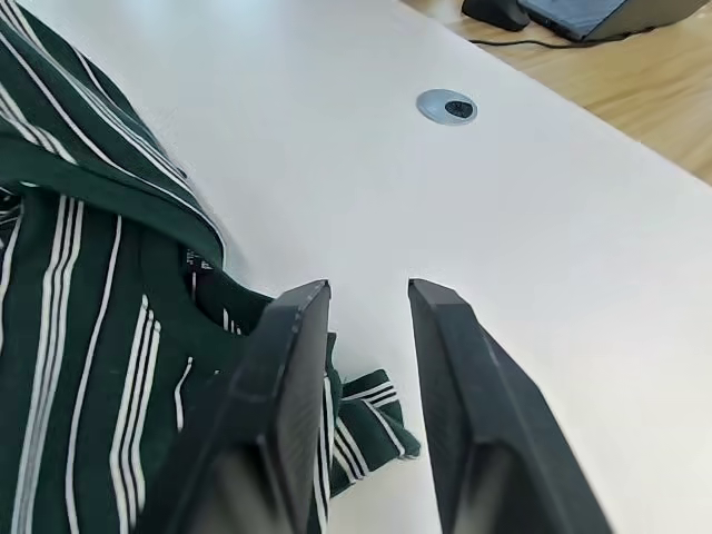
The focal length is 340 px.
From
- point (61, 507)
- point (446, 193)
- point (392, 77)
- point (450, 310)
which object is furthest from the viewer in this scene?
point (392, 77)

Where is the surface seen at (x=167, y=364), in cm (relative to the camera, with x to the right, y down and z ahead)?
(-8.5, 3.6, 14.9)

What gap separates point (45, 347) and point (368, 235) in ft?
0.583

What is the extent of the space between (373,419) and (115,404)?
4.18 inches

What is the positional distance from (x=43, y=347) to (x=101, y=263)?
43mm

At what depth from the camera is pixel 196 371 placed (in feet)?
0.490

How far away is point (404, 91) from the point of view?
345mm

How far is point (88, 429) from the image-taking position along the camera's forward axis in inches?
5.19

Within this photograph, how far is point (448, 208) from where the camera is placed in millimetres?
256

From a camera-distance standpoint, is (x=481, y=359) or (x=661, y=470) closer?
(x=481, y=359)

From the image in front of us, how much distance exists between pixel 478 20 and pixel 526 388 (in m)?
0.598

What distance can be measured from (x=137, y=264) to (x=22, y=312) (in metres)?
0.048

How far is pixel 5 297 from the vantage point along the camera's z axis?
0.483 ft

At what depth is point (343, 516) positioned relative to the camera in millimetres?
137

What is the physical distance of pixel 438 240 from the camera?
0.237 meters

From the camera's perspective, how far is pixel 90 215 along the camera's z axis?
0.170 m

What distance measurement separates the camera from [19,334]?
0.464 ft

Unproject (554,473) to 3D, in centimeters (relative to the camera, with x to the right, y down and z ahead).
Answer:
(2.9, 2.8, 5.0)

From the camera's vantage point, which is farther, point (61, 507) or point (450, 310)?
point (61, 507)

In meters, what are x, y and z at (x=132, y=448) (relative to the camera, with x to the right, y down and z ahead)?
(-0.089, 0.065, 0.132)

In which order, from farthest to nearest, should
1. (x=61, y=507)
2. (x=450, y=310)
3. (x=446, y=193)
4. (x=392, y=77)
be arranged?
(x=392, y=77)
(x=446, y=193)
(x=61, y=507)
(x=450, y=310)

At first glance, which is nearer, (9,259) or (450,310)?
(450,310)

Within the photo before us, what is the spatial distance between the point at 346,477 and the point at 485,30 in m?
0.574
